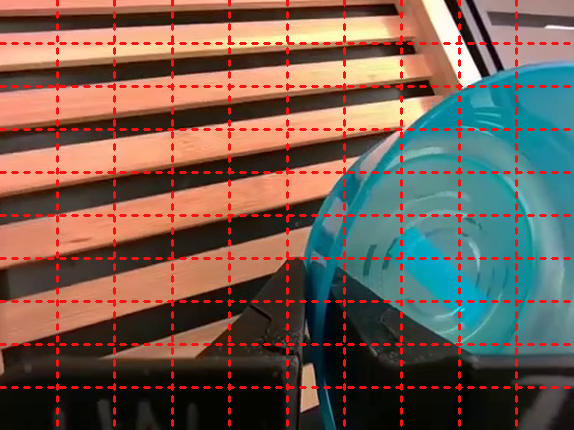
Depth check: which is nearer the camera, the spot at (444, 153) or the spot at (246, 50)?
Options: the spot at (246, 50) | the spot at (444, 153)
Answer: the spot at (444, 153)
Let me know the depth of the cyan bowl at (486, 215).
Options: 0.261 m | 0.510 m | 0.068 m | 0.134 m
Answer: 0.134 m
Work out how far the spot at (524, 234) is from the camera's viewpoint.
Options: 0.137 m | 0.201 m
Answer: 0.137 m
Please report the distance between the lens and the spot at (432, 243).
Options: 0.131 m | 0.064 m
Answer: 0.131 m
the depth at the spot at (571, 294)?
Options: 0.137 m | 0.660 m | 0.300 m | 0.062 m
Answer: 0.137 m
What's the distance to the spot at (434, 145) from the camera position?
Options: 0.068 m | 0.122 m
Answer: 0.122 m
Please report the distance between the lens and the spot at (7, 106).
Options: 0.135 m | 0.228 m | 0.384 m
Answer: 0.135 m
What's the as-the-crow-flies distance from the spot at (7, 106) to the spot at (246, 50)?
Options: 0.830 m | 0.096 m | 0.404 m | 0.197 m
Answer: 0.096 m
